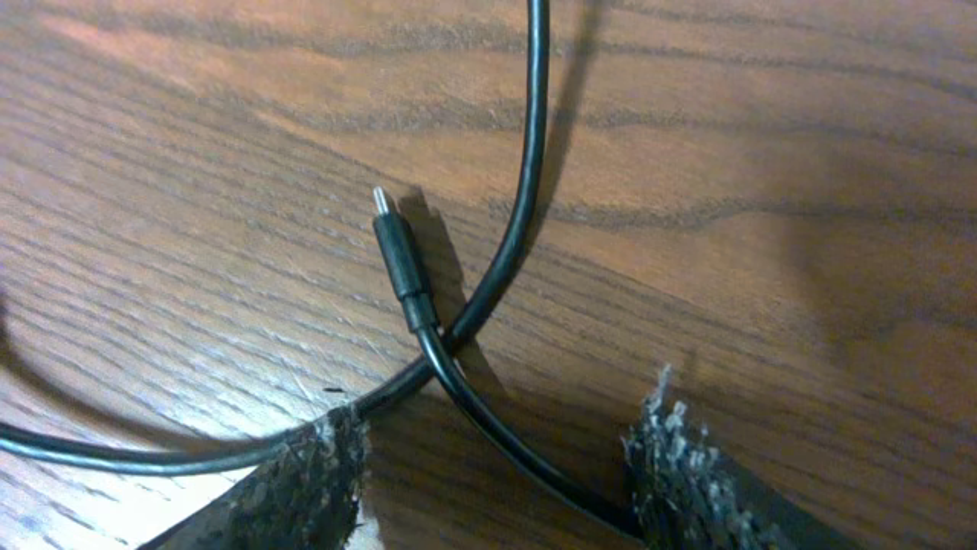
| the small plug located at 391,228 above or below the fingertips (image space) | above |
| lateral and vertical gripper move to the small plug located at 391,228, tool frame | left by 2.0cm, then up by 3.5cm |
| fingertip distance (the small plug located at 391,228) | 5.1cm |
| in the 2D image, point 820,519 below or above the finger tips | below |
